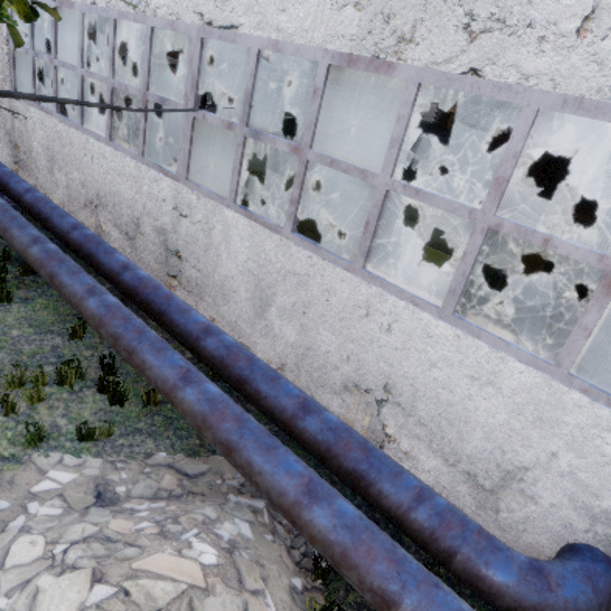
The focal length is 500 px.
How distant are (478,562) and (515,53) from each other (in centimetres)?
484

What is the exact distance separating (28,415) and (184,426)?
2193mm

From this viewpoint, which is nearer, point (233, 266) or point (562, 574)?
point (562, 574)

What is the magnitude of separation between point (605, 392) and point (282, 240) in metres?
4.36

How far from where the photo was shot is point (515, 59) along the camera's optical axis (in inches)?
196

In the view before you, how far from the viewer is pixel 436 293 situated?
7.22 m

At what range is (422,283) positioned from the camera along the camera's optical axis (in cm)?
733

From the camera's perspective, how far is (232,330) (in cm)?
860

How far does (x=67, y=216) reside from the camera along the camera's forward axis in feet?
32.8

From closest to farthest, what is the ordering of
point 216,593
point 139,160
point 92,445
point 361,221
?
point 216,593 → point 92,445 → point 361,221 → point 139,160

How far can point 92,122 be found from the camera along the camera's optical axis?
83.7 ft

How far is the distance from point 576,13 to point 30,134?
1274cm

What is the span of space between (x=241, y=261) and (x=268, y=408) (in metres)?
2.69

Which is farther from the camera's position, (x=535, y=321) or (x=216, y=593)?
(x=535, y=321)

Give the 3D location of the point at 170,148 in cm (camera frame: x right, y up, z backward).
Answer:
(-524, 597, -1867)

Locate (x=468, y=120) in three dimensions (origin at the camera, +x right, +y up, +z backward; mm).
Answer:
(19606, 22672, -64314)

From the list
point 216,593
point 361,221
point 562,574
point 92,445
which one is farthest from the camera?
point 361,221

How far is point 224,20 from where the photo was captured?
288 inches

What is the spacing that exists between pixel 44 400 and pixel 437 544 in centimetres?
552

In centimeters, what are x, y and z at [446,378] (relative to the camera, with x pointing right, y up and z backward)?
(164, -87, -608)

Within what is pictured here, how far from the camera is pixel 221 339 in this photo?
718 cm

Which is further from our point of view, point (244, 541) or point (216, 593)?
point (244, 541)

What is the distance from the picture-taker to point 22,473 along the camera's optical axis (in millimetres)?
5753
